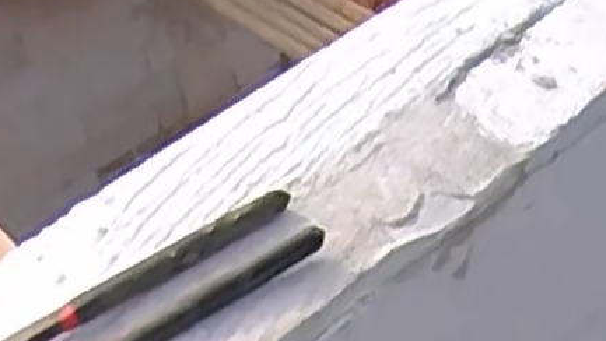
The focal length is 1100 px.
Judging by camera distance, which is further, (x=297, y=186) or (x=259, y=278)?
(x=297, y=186)

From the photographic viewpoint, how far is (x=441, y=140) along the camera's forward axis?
23.97 inches

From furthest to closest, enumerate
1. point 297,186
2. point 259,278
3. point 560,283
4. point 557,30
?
point 560,283
point 557,30
point 297,186
point 259,278

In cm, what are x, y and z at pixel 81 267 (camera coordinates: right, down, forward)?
(-11.1, 4.9, 57.8)

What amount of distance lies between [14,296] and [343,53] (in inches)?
9.21

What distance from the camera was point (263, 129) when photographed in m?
0.633

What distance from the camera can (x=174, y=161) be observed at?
621 millimetres

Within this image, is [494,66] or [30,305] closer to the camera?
[30,305]

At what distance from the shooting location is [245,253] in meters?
0.557

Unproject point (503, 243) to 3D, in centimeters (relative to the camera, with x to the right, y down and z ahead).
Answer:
(11.9, 4.4, 64.5)

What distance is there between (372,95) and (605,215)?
0.639 feet

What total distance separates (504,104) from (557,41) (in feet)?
0.214

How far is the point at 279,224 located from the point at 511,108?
153mm

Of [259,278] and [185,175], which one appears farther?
[185,175]

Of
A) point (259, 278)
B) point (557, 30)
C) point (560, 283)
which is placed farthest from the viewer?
point (560, 283)

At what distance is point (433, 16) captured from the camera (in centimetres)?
68.2

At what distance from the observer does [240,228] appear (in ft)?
1.868

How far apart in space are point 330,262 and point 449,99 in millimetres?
135

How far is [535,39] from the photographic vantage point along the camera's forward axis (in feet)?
2.175

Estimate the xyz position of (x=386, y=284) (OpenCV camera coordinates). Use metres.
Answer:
(0.043, 0.059, 0.567)

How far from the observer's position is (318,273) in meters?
0.554

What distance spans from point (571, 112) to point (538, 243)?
10.8 centimetres

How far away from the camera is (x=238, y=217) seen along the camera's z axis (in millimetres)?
569
